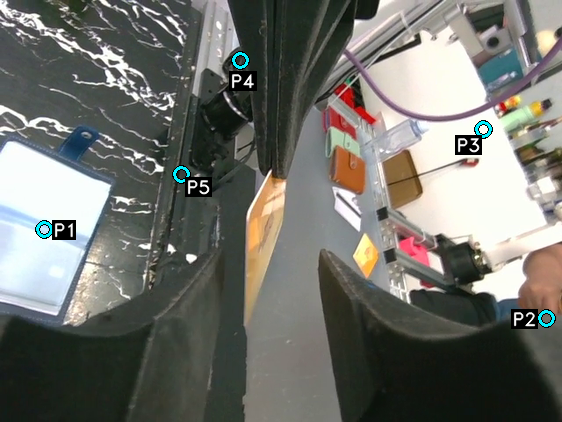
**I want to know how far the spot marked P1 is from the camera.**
30.6 cm

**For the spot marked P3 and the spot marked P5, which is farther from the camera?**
the spot marked P3

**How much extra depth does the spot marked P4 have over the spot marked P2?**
39.2 cm

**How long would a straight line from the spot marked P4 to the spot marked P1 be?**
28.8 cm

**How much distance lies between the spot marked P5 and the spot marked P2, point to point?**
44.9 cm

